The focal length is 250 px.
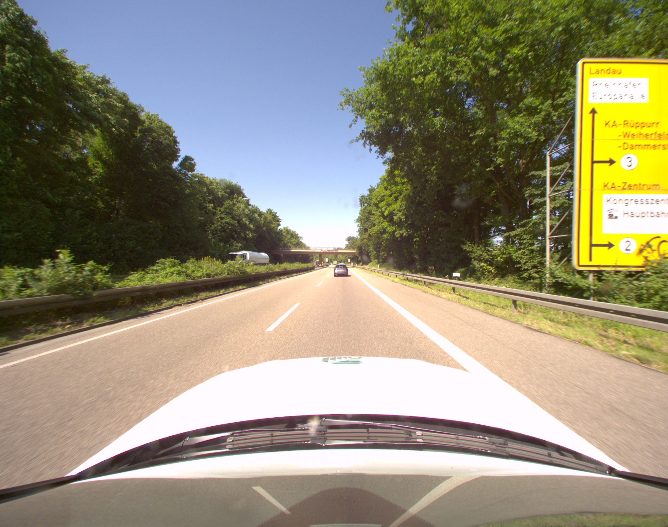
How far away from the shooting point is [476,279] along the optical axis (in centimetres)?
1448

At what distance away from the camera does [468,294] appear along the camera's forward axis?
11.0 m

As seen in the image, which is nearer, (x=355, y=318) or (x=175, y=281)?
(x=355, y=318)

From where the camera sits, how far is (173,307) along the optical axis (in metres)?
9.18

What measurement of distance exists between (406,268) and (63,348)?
1228 inches

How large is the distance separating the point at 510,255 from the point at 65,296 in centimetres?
1554

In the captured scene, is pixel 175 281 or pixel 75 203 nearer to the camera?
pixel 175 281

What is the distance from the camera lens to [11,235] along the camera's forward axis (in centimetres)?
1775

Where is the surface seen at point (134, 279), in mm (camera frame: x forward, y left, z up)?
(9621, 7852, -666)

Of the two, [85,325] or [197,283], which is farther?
[197,283]

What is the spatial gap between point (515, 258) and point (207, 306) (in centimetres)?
1307

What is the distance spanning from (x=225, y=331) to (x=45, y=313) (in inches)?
175

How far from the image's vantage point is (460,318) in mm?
6821

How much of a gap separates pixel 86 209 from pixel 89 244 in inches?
204

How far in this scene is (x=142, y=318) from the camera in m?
7.41

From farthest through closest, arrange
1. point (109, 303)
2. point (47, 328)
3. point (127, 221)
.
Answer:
point (127, 221), point (109, 303), point (47, 328)

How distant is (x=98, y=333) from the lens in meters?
5.82

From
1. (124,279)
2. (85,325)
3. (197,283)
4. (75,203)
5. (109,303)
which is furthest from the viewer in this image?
(75,203)

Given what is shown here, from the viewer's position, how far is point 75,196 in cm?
2452

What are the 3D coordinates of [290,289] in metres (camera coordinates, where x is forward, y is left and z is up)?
(15.22, 2.95, -1.66)

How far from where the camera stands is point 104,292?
716 centimetres

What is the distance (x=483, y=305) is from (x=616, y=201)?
420 centimetres

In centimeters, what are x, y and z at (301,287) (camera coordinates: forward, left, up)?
(1642, 245, -166)
